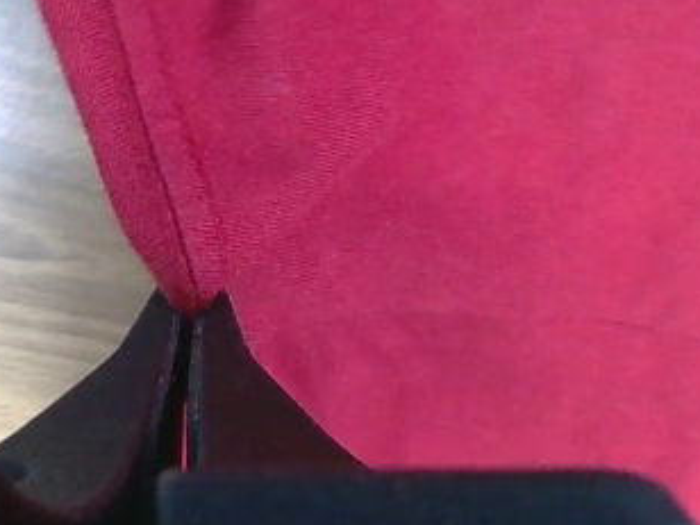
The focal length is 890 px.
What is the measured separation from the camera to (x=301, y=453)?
8.2cm

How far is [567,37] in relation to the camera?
182 mm

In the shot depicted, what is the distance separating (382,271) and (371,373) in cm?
2.6

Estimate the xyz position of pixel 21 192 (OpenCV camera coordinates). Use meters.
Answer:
(-0.067, -0.014, 0.175)

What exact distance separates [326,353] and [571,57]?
0.268ft

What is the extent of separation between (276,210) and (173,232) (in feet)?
0.080

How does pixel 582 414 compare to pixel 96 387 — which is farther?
pixel 582 414

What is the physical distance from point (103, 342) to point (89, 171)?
0.040 meters

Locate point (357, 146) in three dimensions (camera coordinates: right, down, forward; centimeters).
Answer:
(0.1, -2.4, 18.3)

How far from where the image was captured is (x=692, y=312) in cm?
21.8

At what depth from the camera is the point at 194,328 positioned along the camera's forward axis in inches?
4.69

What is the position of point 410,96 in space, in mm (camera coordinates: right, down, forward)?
(12, -33, 180)

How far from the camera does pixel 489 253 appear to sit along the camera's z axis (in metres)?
0.199

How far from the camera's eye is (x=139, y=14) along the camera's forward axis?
6.54 inches

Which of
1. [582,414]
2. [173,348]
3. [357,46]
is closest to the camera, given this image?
[173,348]

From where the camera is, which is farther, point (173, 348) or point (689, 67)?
point (689, 67)

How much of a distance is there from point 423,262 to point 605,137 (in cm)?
4.6

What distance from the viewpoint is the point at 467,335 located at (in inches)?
8.24

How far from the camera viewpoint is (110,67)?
167 mm

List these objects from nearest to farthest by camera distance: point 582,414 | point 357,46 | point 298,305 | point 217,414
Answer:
1. point 217,414
2. point 357,46
3. point 298,305
4. point 582,414

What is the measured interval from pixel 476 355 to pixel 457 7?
0.080 m

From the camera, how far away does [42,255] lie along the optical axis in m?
0.182

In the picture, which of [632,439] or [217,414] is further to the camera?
[632,439]
